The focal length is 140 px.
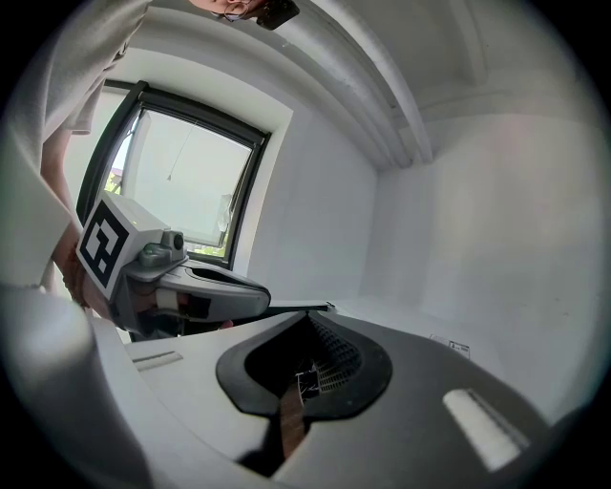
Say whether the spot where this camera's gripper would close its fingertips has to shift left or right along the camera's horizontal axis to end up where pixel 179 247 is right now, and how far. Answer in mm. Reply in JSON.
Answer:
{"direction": "left", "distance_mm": 139}

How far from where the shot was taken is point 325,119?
79.2cm

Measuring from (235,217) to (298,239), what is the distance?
0.40 meters

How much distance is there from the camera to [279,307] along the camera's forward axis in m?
0.31

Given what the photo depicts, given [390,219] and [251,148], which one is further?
[390,219]

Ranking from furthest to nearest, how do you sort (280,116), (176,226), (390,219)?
1. (390,219)
2. (176,226)
3. (280,116)

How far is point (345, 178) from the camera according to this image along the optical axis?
0.96 meters

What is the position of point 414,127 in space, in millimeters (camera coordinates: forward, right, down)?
(657, 703, -753)

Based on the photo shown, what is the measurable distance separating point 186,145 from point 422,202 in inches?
67.55

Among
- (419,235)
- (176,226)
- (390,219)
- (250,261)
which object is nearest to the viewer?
(250,261)

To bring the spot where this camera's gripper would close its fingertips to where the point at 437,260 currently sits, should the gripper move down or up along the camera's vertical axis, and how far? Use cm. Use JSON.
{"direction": "down", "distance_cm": 7.1}

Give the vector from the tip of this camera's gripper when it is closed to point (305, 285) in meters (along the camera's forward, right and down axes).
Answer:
(0.700, -0.001, 0.193)

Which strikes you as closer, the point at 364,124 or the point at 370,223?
the point at 364,124

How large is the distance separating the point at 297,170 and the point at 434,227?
1024mm

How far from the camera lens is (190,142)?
0.65 meters

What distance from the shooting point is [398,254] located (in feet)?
3.37

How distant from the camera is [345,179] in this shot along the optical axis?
961 millimetres

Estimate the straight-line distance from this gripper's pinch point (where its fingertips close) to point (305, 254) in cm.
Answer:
68.1

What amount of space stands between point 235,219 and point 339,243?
68.4 cm

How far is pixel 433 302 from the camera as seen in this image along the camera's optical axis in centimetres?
75.0

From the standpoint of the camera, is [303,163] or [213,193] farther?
[213,193]

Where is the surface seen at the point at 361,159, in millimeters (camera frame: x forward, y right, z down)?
(1095, 464, -718)

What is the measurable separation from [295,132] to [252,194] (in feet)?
1.33

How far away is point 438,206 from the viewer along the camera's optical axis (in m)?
0.83

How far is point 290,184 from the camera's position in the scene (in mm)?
670

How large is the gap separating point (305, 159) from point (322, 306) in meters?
0.72

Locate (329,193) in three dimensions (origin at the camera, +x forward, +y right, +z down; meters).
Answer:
(0.868, 0.140, -0.307)
